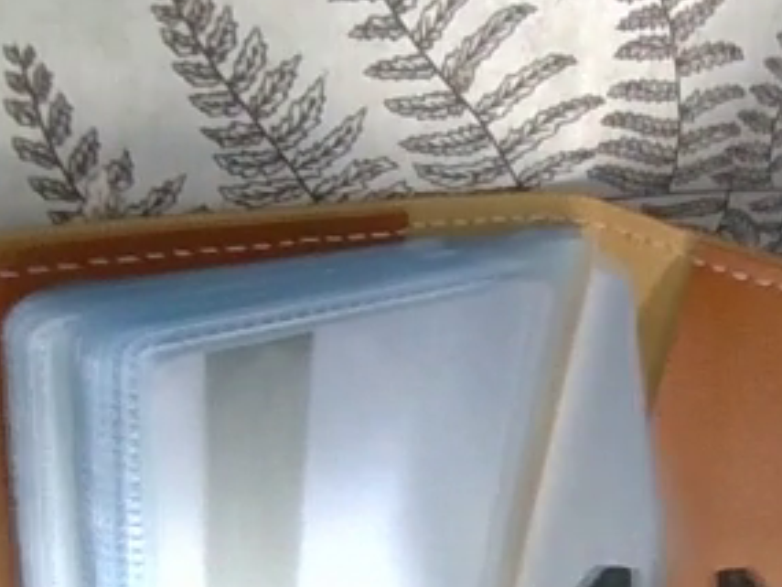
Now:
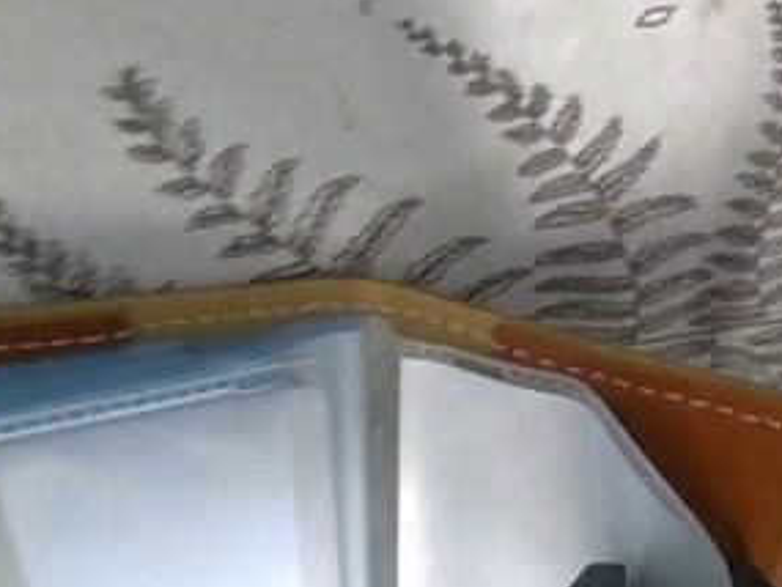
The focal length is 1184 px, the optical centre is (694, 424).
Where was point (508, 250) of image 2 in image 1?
[589, 75]
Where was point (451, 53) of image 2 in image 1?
out of view
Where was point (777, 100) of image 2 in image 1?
out of view
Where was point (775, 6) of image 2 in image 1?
out of view
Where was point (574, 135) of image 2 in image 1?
out of view
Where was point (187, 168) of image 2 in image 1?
out of view
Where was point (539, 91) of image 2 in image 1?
out of view
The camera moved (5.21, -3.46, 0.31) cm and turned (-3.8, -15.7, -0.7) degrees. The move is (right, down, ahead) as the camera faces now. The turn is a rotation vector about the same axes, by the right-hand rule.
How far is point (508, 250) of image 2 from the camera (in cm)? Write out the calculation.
Same point in image 1: (589, 75)
Lens distortion: small
Corrected for the turn = (589, 75) rotated by (3.8, 15.7, 0.7) degrees = (923, -18)
Parallax in x = 923 − 508 = 415 px
Pixels from centre = 923 − 694 = 229 px
Depth = (focal length × move right − pixels from centre × move ahead) ÷ parallax = (1184 × 5.21 − 229 × 0.31) ÷ 415 = (6168.64 − 70.99) ÷ 415 = 6097.65 ÷ 415 = 14.7 cm
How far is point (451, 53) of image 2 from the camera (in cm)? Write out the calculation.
Same point in image 1: out of view, so can't triangulate
Estimated depth ≈ 12.8 cm
